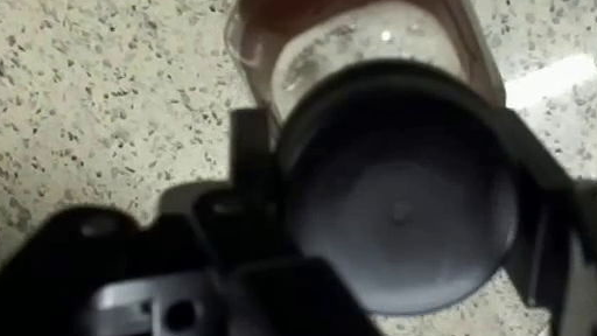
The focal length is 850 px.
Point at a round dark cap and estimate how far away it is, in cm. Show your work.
Pixel: (397, 173)
Edge pixels: (353, 67), (437, 308)
Span in pixels = √((437 − 353)² + (308 − 67)²) = 255 px
Actual span ≈ 4.2 cm
Distance from the camera = focal length × actual span / span in pixels = 850 × 4.2 / 255 = 14.0 cm
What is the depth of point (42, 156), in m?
0.394
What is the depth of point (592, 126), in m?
0.377
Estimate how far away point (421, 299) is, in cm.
14.1
